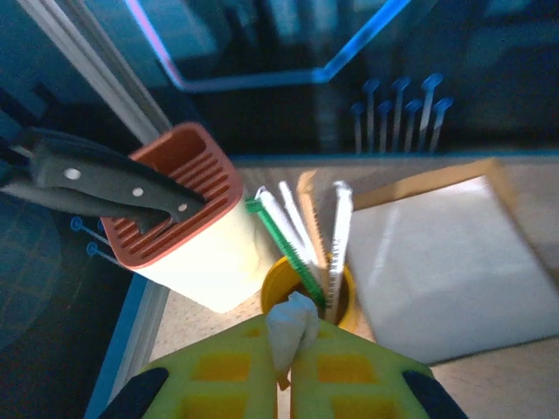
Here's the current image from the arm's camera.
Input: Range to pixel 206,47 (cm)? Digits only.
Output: 42.2
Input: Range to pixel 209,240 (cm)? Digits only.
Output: 31.1
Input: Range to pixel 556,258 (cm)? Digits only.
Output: 40.1
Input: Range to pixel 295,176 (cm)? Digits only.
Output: 55.2
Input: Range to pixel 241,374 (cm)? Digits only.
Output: 6.9
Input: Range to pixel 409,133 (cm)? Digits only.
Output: 49.5
